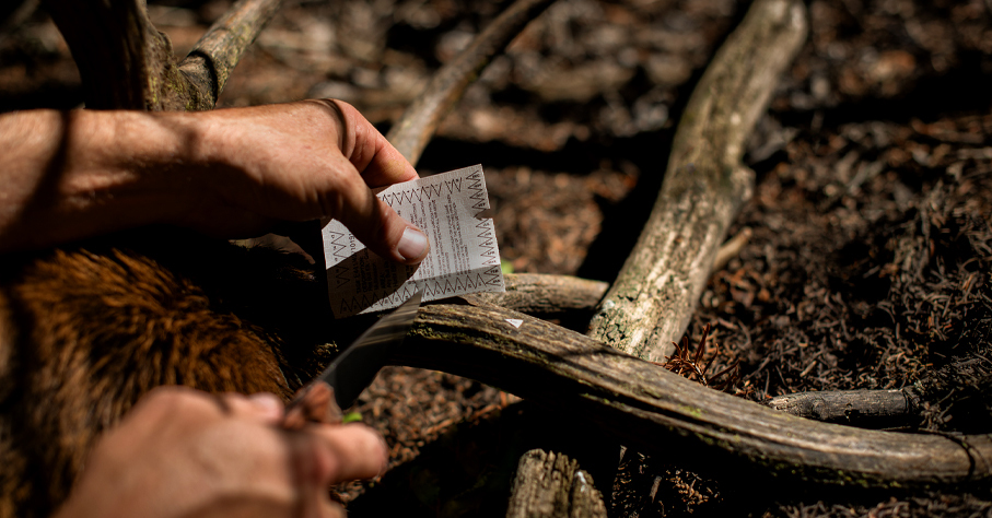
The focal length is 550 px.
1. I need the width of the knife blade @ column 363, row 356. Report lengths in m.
0.020 m
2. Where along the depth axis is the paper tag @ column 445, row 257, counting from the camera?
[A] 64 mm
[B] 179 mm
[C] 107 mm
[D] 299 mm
D
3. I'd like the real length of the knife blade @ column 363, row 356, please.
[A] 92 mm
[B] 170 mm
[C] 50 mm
A
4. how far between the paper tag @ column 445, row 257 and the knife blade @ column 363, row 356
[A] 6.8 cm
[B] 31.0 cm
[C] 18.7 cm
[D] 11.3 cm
A
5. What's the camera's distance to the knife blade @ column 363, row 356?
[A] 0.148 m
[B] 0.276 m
B
